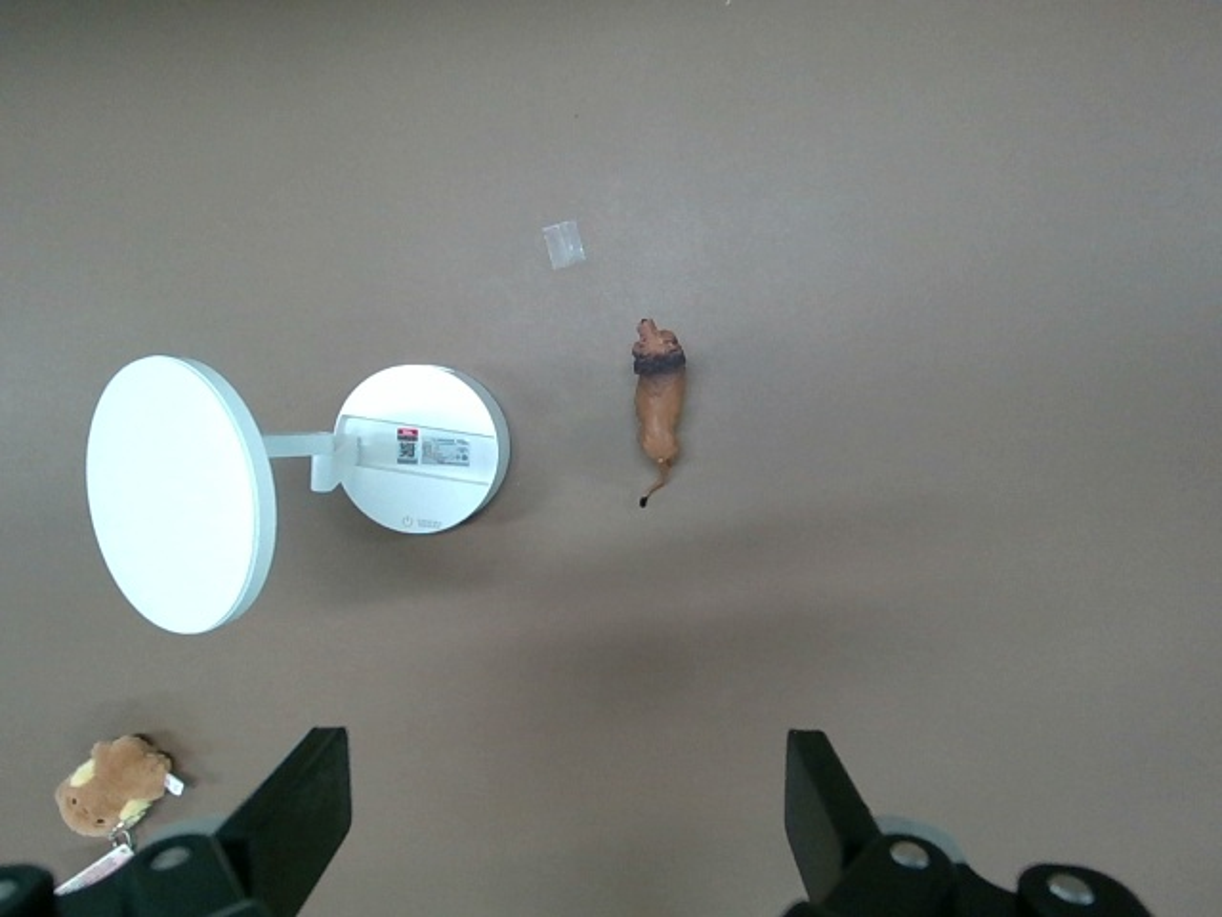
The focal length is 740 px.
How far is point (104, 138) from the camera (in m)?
0.539
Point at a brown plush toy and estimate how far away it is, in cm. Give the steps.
Pixel: (115, 784)
Edges: (90, 758), (140, 816)
Apparent size = √((140 - 90)² + (816 - 758)²) = 77 px
Real size ≈ 5.9 cm
Depth = focal length · real size / apparent size = 740 · 5.9 / 77 = 56.7 cm
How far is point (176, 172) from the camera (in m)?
0.538
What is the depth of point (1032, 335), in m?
0.506
